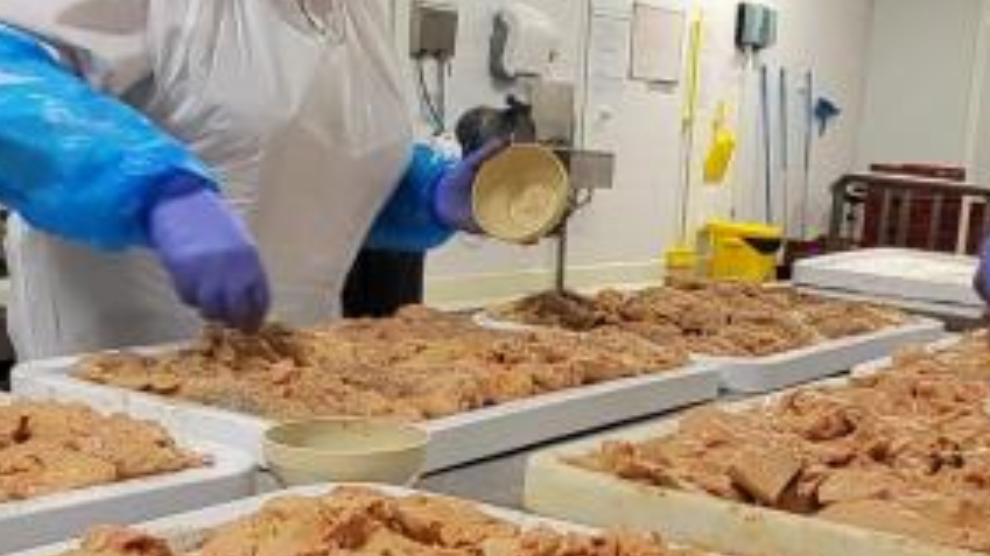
The white plastic tray near (442, 428): how long? Answer: Roughly 0.68 m.
